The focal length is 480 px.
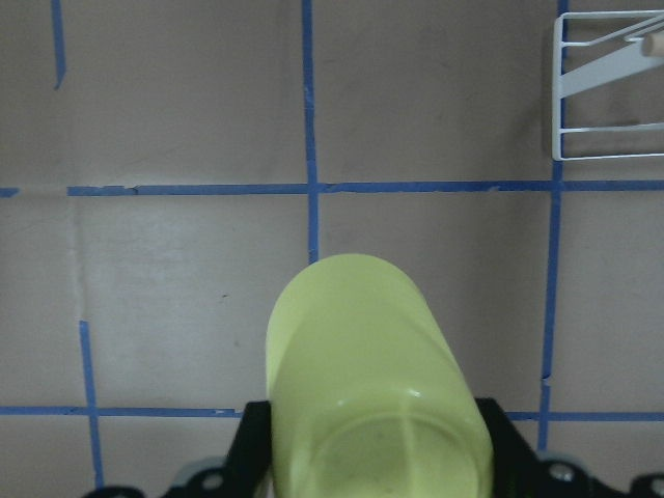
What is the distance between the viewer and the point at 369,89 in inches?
18.10

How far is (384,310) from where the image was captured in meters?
0.150

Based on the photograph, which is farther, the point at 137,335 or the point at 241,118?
the point at 137,335

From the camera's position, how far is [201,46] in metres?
0.460

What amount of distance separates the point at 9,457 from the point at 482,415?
2.004ft

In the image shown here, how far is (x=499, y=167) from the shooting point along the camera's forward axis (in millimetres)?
467

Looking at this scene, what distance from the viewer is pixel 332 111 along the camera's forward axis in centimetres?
46.5

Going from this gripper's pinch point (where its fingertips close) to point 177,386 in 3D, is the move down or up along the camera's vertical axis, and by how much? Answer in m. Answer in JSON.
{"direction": "down", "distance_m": 0.090}

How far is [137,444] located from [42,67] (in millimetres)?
406

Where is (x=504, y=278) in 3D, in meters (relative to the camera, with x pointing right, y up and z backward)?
(0.173, -0.028, -0.485)

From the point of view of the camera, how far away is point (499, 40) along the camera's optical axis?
0.447m

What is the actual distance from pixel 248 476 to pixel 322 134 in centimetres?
39.1

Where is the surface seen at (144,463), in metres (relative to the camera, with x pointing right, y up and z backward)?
(-0.212, -0.239, -0.540)

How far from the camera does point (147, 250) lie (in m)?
0.498

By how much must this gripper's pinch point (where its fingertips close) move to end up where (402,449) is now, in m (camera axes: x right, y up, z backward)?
(0.004, 0.010, 0.045)

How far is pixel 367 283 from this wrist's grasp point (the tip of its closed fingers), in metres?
0.047

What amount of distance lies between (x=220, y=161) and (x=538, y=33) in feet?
1.063

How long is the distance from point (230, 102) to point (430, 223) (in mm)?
228

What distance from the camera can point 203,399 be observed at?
52.4 centimetres

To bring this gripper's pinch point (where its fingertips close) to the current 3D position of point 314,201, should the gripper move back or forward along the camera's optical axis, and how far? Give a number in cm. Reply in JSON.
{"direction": "forward", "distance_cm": 32.1}

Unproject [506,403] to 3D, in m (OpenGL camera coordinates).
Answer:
(0.183, -0.161, -0.508)

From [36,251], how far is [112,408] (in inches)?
7.36

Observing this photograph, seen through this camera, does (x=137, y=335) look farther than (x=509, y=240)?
Yes

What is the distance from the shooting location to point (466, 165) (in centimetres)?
46.8
